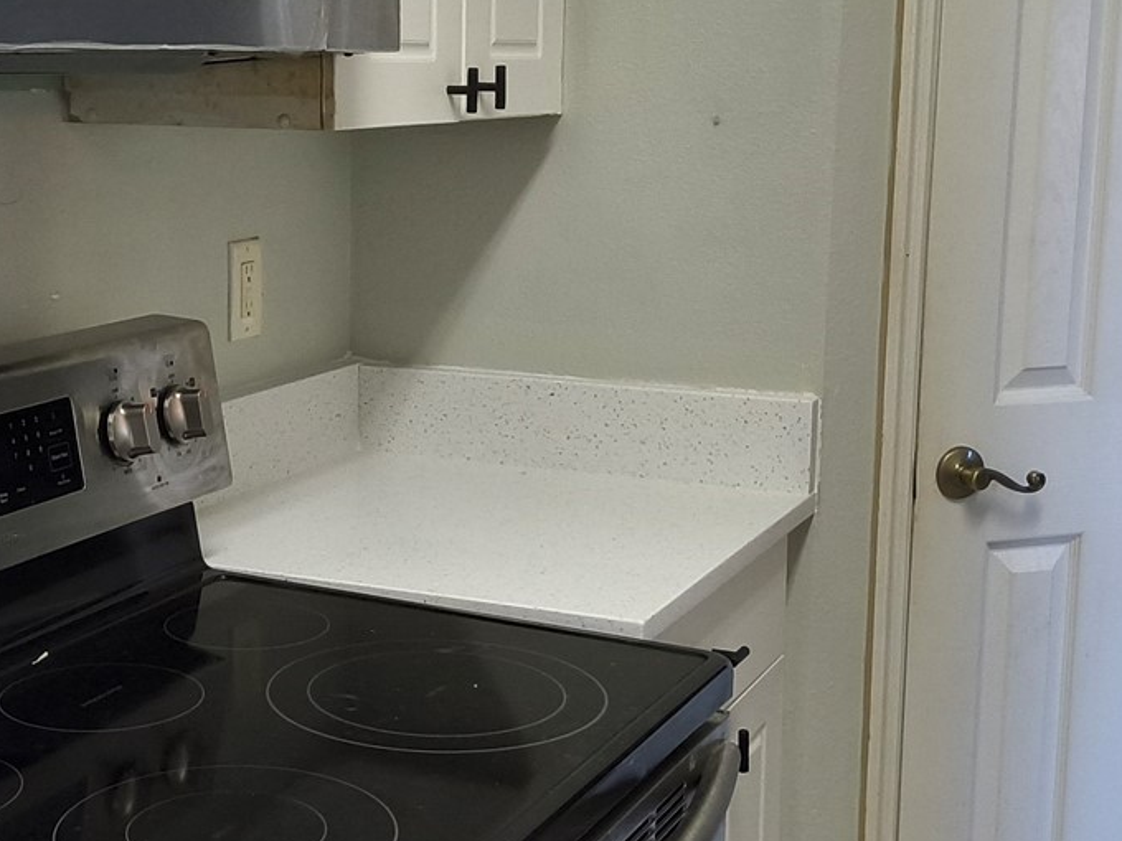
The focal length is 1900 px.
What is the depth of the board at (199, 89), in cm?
188.1
